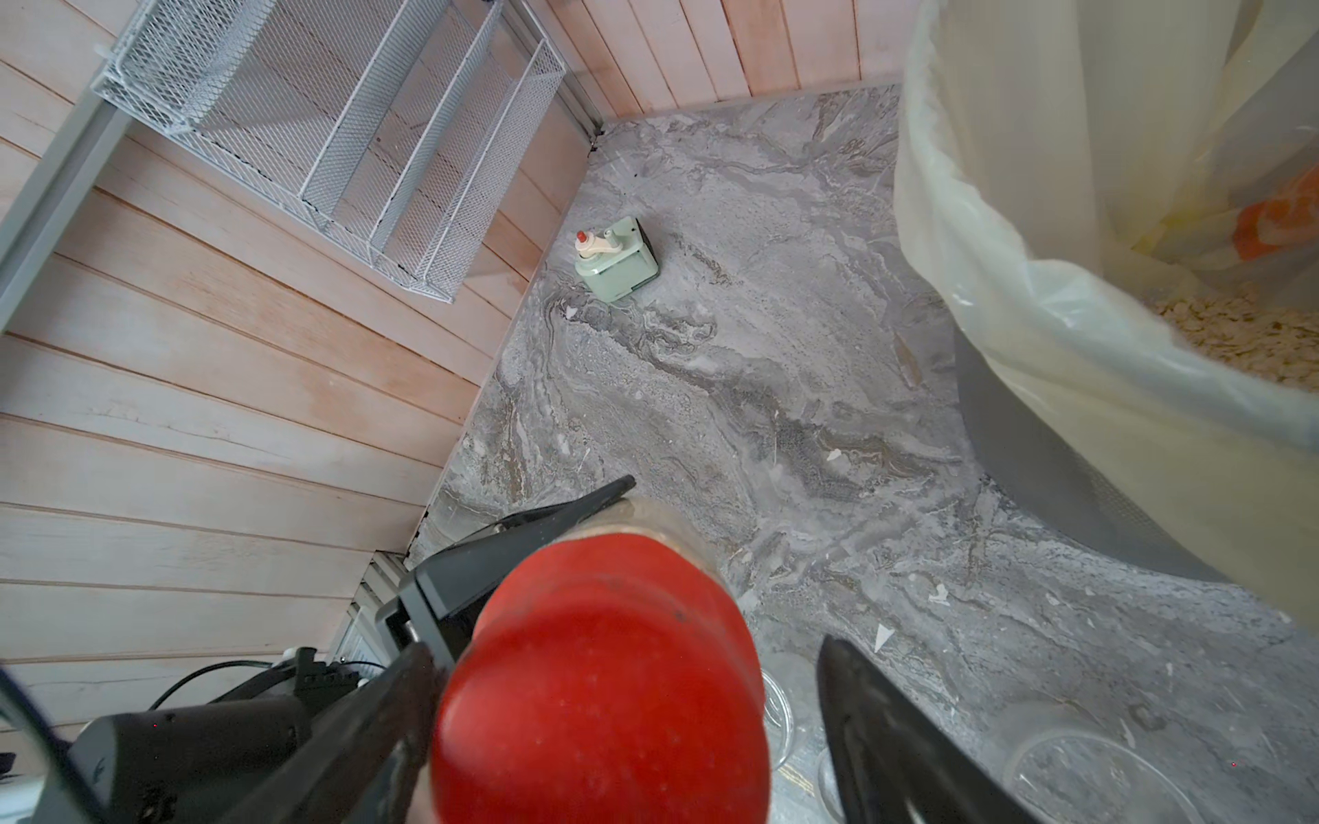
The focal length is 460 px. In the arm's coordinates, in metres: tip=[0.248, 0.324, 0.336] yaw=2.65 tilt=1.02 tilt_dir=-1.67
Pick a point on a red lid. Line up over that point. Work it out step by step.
Red lid: at (599, 686)
Where the gripper would land: (636, 669)
Offset right in the picture ≈ 0.009 m (measured parallel to the ground, though from here the point appears left of the landing spot)
Offset up in the picture ≈ -0.001 m
Picture right, in the arm's axes = (cos(yaw), sin(yaw)) = (cos(2.65), sin(2.65)) = (-0.882, 0.472)
Picture up, in the arm's axes = (-sin(yaw), cos(yaw)) = (-0.472, -0.882)
Move = offset right · picture right + offset up · picture up = 0.009 · (-0.882, 0.472) + (-0.001) · (-0.472, -0.882) = (-0.007, 0.005) m
New position = tip + move = (0.248, 0.324) + (-0.007, 0.005) = (0.241, 0.329) m
Length of the move = √((-0.007)² + 0.005²) = 0.009 m
Lined up before the move (within 0.02 m)? 0.009 < 0.02, so yes
